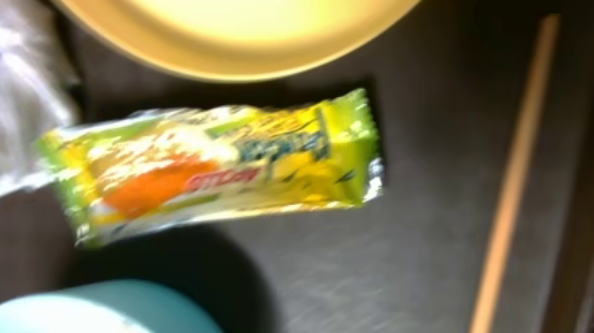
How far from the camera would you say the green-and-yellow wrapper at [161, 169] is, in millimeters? 179mm
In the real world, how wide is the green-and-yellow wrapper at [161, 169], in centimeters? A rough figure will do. 4cm
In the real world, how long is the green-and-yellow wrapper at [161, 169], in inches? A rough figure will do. 5in
